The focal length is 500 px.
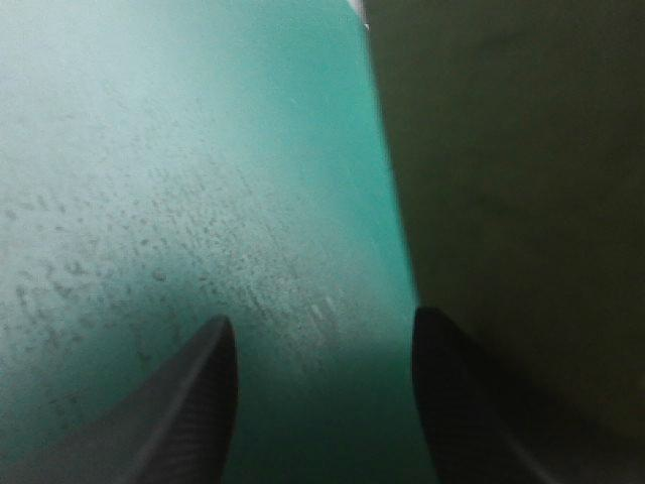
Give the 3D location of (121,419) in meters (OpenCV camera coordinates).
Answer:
(-0.029, 0.030, 0.075)

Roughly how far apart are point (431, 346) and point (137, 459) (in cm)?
6.0

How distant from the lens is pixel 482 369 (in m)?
0.087

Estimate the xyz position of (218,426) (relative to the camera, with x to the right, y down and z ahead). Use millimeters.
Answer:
(-20, 42, 100)

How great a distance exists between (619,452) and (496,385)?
21 mm

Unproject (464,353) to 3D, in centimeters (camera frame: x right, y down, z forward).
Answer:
(2.7, 2.5, 9.3)

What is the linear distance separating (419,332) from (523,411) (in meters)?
0.036

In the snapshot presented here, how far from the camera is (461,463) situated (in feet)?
0.285

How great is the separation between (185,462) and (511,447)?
0.049 metres

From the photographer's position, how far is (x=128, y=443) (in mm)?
68

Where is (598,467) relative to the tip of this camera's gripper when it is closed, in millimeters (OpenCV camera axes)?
(31, -2, -61)

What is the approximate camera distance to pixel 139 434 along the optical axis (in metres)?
0.071

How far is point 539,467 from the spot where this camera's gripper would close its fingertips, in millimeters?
66

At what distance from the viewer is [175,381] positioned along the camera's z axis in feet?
0.283

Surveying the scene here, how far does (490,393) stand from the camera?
0.080 metres

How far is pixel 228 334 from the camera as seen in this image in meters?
0.109

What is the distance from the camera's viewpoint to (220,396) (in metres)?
0.102

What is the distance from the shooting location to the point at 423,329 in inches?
4.19

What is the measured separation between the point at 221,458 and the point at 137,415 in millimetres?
34
